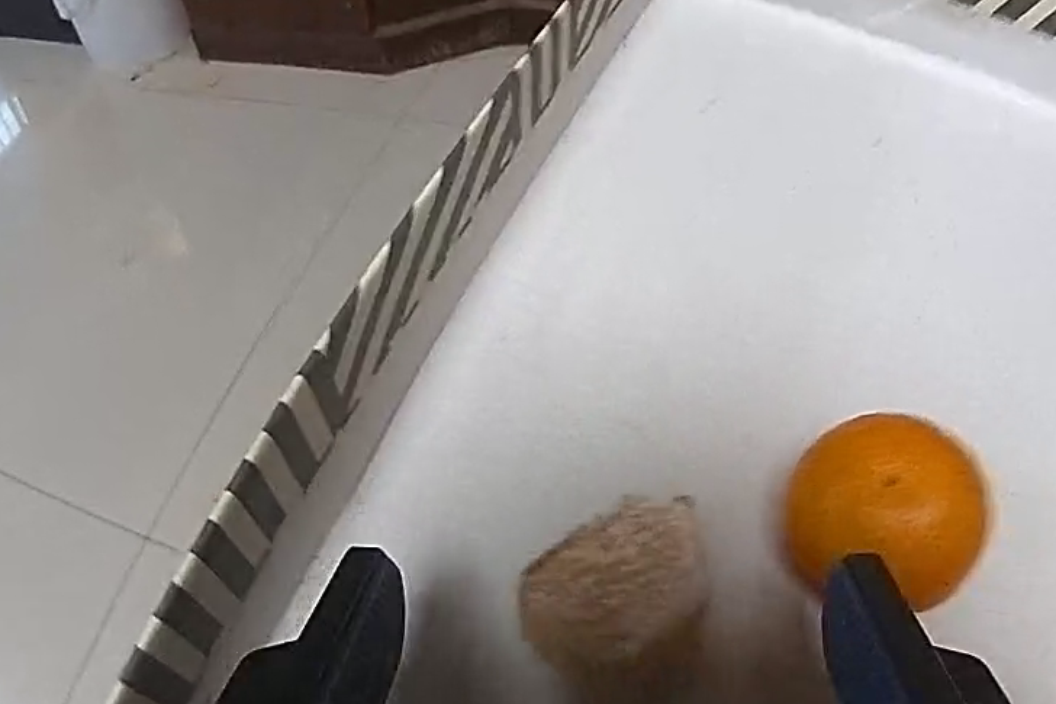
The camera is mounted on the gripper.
Measured against the tray seen at <911, 167>, does the rough beige chunk sit left or right in the frame?
Left
Robot gripper fingers open to 1.5 cm: is the rough beige chunk narrow enough to fit between them?
Nope
To reach where the tray seen at <911, 167> sits, must the rough beige chunk move closer to the camera or farther from the camera?
Farther
To get to the tray seen at <911, 167>, what vertical direction in the photo does the rough beige chunk need to move in?
Up
